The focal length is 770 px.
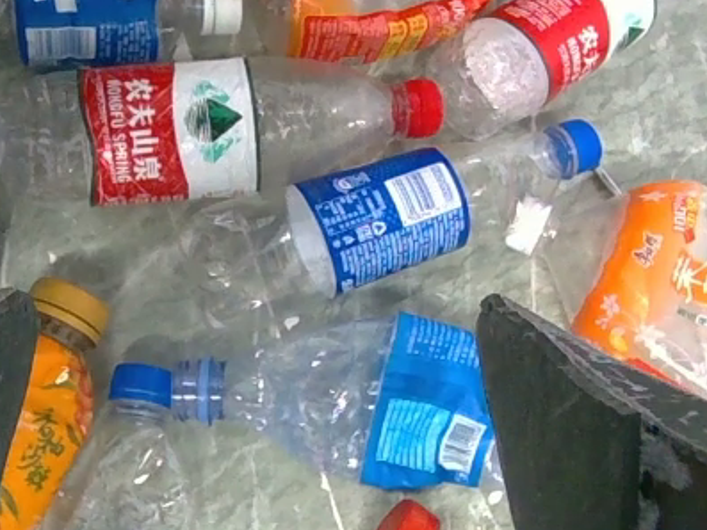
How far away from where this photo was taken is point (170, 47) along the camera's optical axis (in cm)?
39.6

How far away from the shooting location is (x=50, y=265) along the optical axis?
1.256 ft

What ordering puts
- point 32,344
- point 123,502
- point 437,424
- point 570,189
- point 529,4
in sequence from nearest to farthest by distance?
point 32,344 → point 123,502 → point 437,424 → point 529,4 → point 570,189

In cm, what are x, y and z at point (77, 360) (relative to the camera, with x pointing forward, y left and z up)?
(34.7, 12.7, -4.4)

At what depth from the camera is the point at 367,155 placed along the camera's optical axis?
412 millimetres

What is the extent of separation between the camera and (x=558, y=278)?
1.473 feet

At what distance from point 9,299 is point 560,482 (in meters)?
0.096

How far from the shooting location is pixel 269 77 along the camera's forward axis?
379 millimetres

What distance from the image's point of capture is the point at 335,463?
15.30 inches

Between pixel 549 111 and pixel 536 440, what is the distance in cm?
38.8

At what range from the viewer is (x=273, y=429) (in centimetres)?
36.9

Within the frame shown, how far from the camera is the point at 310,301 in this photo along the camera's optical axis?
1.363 feet

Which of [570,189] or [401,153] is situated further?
[570,189]

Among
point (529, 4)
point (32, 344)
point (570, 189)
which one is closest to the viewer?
point (32, 344)

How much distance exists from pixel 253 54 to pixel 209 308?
0.455ft

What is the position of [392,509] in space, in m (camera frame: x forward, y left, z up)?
(0.399, -0.019, -0.123)

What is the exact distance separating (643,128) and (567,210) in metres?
0.082

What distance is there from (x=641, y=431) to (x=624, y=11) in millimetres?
395

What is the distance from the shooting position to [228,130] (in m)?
0.365

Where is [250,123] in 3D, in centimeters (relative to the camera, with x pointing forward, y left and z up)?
(36.8, 5.1, 6.9)

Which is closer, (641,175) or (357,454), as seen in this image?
(357,454)

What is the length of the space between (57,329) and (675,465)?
31.3 cm

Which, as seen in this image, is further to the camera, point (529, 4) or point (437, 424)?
point (529, 4)
